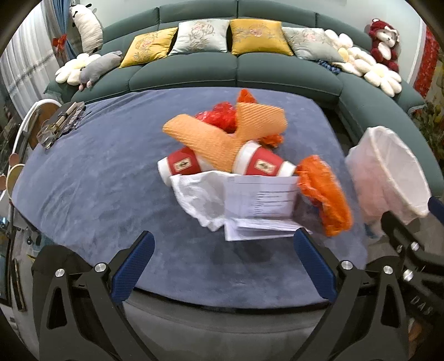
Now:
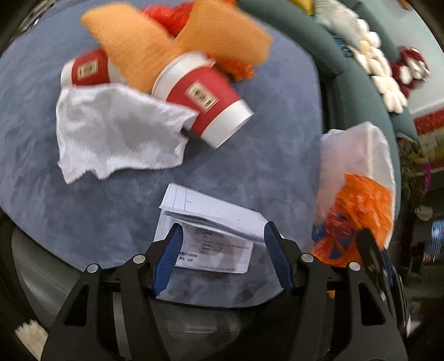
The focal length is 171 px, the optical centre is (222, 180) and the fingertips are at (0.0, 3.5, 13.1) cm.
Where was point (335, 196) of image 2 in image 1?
[369, 194]
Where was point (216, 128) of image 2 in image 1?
[280, 182]
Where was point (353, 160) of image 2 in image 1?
[368, 162]
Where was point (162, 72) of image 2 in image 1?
[236, 158]
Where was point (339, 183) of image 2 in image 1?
[368, 184]
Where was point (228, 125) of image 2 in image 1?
[284, 177]
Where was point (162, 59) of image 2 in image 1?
[232, 150]
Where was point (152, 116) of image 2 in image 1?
[241, 185]
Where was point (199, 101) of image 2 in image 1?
[265, 169]
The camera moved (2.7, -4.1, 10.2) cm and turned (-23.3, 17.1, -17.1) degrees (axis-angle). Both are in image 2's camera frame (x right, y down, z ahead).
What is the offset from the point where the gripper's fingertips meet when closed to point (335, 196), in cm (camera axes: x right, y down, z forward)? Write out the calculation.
In image 1: (369, 194)
Lens distortion: too large to triangulate
Estimated depth ≈ 22.6 cm
Right of the camera ≈ 17.7 cm
Down from the camera ≈ 2.6 cm
From the fingertips = (right, down, depth) - fingertips = (17.7, 2.6, 22.6) - (0.0, 3.5, 13.1) = (17.7, -0.9, 9.5) cm
Between the fingers? no
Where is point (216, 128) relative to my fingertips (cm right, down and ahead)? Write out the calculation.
In image 1: (280, 182)
Lens distortion: too large to triangulate
Estimated depth ≈ 14.1 cm
Right of the camera = (x - centre x) × depth / focal length = (216 - 222) × 14.1 / 171 = -0.5 cm
Down from the camera = (y - centre y) × depth / focal length = (128 - 180) × 14.1 / 171 = -4.3 cm
From the fingertips = (right, down, depth) - fingertips = (-0.5, -4.3, 14.1) - (0.0, 3.5, 13.1) = (-0.5, -7.8, 1.0) cm
Between the fingers? no
